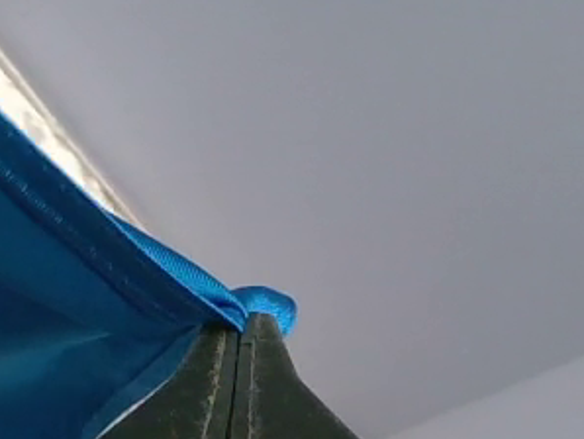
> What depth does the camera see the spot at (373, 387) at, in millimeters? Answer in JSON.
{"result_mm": 941}
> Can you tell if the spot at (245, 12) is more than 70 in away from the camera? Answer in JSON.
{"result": false}
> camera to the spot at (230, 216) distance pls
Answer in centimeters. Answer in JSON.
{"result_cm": 90.9}
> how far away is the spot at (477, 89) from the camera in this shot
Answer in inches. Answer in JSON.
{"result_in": 29.1}
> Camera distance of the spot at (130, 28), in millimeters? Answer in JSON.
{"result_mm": 850}
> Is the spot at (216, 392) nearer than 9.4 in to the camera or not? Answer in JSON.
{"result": true}
